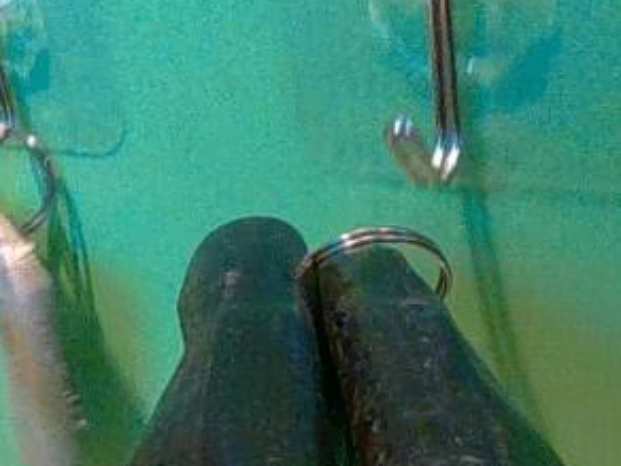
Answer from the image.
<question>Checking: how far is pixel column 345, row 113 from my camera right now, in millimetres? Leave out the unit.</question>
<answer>120</answer>
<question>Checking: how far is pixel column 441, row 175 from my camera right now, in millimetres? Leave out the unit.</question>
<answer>115</answer>
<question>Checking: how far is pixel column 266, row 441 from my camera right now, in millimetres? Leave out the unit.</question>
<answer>63</answer>
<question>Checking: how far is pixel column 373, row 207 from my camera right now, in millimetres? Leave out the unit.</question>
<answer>124</answer>
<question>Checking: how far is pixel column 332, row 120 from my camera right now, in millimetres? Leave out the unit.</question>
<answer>122</answer>
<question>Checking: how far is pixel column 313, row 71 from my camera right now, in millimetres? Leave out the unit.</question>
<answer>120</answer>
